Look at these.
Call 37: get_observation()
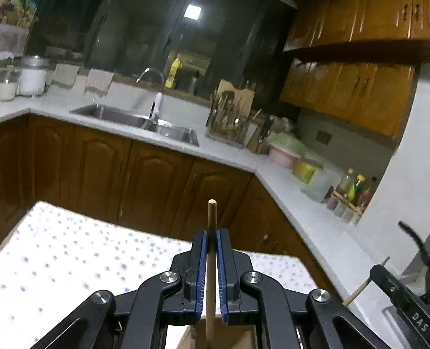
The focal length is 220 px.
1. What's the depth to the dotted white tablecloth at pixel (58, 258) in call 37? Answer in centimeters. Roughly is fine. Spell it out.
thirty-three centimetres
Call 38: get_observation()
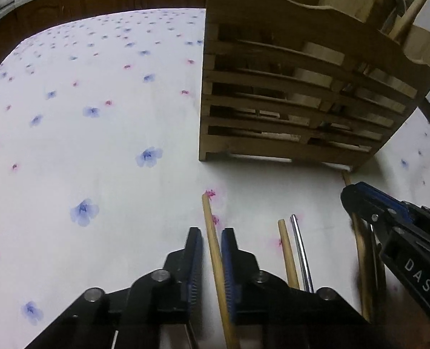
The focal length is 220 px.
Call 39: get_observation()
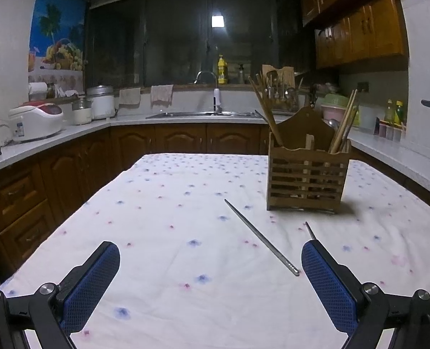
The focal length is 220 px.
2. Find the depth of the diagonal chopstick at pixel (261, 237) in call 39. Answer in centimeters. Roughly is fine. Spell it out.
thirty-one centimetres
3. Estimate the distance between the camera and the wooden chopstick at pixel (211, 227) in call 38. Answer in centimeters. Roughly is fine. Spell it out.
thirteen centimetres
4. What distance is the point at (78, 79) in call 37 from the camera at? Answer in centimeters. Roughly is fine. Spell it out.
one hundred thirty-six centimetres
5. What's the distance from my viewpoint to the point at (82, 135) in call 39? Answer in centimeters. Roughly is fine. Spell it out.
one hundred fifteen centimetres
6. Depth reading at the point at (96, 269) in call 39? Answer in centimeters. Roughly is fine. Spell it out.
eight centimetres
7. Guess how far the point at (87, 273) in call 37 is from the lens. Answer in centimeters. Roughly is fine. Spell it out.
thirty-four centimetres
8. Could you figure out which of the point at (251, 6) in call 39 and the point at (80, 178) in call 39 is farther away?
the point at (251, 6) in call 39
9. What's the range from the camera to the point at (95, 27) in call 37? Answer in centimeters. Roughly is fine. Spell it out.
one hundred thirty-eight centimetres
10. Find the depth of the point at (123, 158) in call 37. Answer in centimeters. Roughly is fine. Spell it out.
one hundred fourteen centimetres
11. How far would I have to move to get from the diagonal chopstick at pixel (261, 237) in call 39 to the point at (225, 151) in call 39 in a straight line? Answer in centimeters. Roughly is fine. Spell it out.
one hundred eighteen centimetres
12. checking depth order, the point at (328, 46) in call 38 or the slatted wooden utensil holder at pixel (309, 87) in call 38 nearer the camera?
the point at (328, 46) in call 38
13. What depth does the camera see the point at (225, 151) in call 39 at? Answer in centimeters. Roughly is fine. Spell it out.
one hundred forty-six centimetres
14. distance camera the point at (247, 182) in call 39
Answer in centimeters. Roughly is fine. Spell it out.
fifty centimetres
